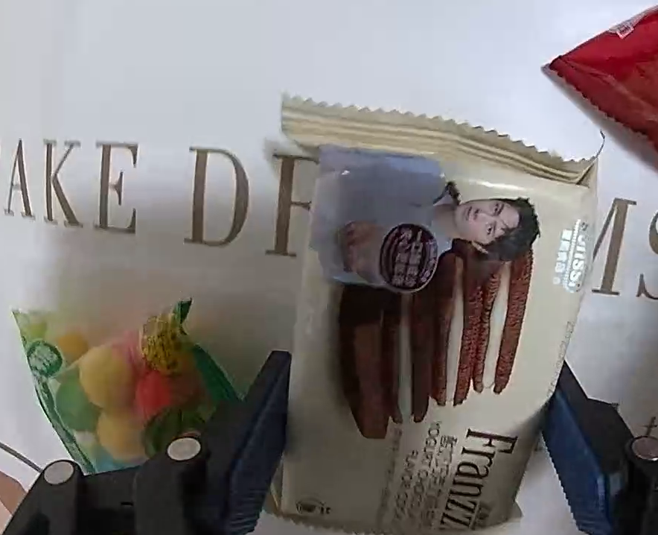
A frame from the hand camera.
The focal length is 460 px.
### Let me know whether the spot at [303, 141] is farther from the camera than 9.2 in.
no

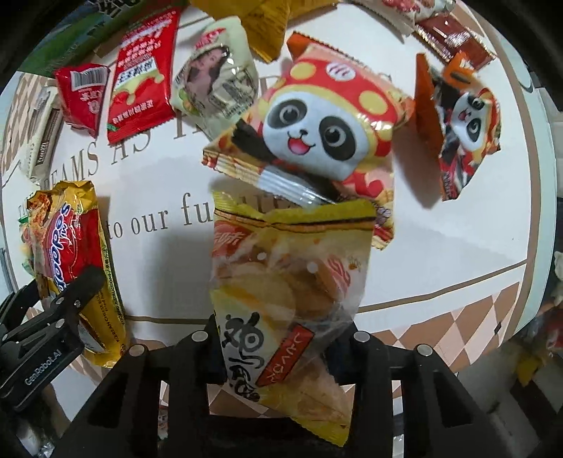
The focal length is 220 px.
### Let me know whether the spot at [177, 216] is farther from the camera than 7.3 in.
no

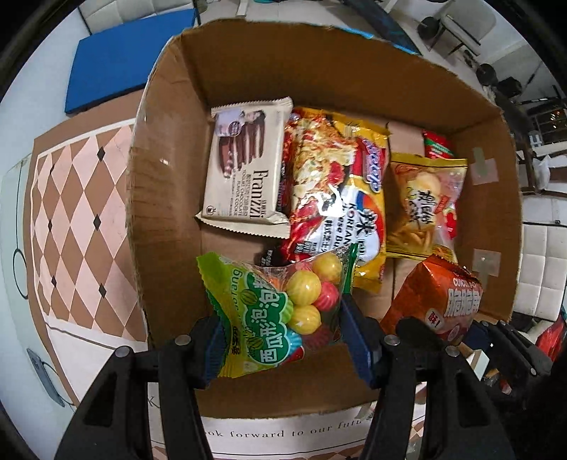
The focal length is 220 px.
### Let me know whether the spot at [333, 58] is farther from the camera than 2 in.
yes

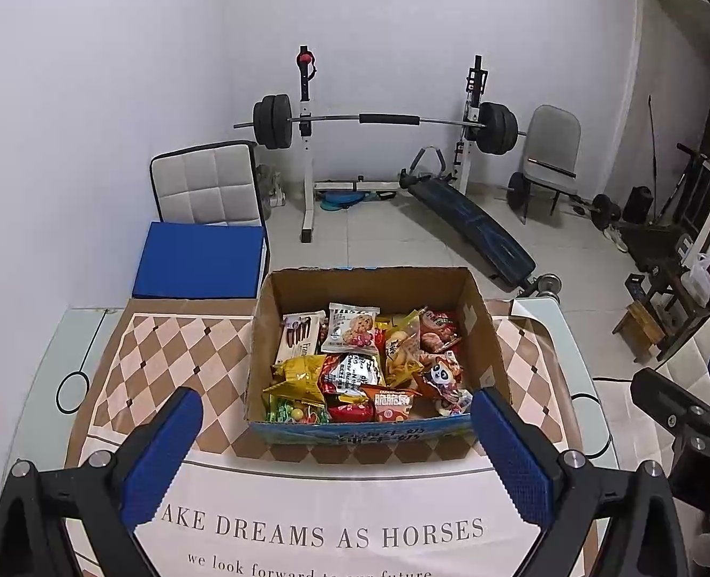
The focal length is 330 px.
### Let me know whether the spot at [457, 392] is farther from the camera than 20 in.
no

